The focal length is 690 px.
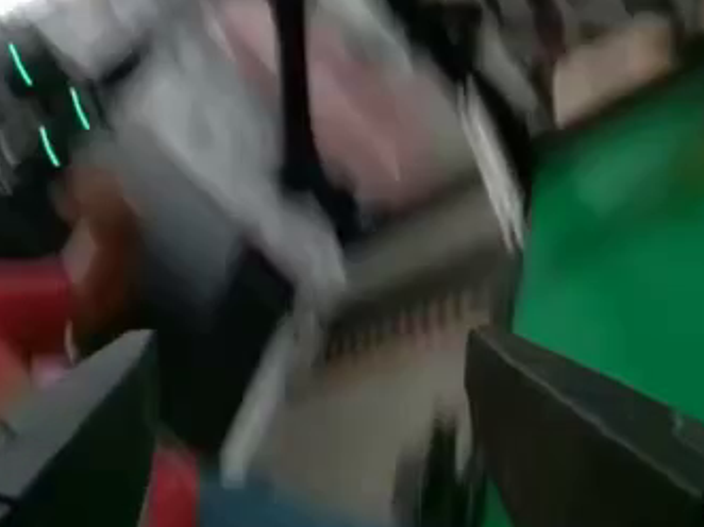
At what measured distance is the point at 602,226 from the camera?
0.631m

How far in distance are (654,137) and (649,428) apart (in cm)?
67.0

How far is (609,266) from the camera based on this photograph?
59.0 centimetres

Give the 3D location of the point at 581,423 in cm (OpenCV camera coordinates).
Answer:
(2.5, 1.8, 8.2)

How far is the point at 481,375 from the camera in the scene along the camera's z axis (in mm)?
110

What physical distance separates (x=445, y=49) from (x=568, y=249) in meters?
0.245

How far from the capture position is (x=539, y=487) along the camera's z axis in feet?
0.302

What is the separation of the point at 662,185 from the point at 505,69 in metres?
0.210

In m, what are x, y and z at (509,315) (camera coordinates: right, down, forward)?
(0.135, 0.045, 0.630)

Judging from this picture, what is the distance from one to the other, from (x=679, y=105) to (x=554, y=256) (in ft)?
0.644

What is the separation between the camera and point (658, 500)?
7.1 cm

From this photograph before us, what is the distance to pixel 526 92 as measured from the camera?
29.55 inches

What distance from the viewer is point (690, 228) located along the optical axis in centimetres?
55.8

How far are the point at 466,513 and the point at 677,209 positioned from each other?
29.8 centimetres

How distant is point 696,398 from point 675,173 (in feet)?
0.805

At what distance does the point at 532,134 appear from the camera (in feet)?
2.504

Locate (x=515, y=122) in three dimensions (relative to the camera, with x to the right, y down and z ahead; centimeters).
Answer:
(17.1, -15.2, 75.6)

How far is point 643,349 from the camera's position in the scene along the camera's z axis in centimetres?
50.2
